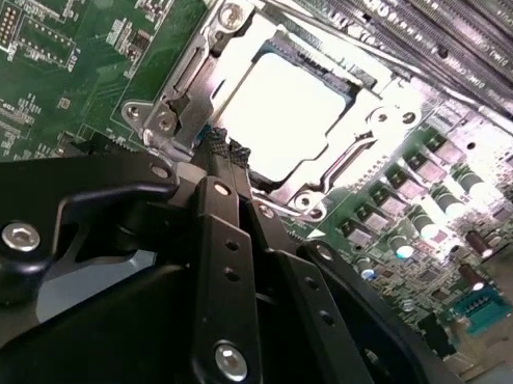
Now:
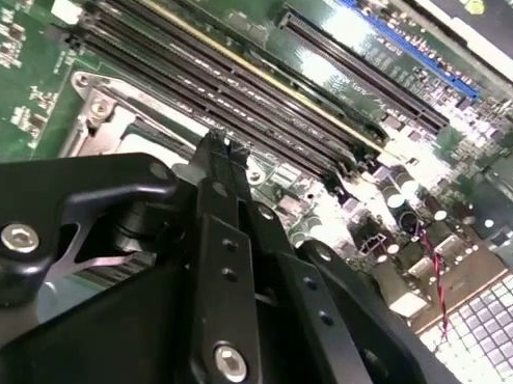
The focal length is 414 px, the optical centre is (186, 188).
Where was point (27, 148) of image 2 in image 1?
[121, 79]
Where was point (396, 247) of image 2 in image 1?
out of view
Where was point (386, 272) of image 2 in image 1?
out of view
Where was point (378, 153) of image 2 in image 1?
out of view
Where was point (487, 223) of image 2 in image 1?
out of view
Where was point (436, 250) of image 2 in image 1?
out of view
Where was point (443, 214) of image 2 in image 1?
out of view
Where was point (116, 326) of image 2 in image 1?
on the gripper
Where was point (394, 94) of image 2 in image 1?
out of view
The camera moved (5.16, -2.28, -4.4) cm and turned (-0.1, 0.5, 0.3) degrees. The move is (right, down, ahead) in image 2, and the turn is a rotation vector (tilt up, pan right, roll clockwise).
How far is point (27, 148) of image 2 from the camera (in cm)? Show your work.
Same point in image 1: (121, 79)
Lens distortion: small
Corrected for the turn = (121, 79) rotated by (0.1, -0.5, -0.3) degrees = (117, 78)
Shift in x = 117 − 27 = 90 px
Pixels from centre = 117 − 186 = -69 px
Depth = (focal length × move right − pixels from centre × move ahead) ÷ shift = (414 × 5.16 − (-69) × (-4.4)) ÷ 90 = (2136.24 − 303.6) ÷ 90 = 1832.64 ÷ 90 = 20.4 cm
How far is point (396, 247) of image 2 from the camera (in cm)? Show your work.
Same point in image 1: out of view, so can't triangulate
Depth ≈ 21.5 cm
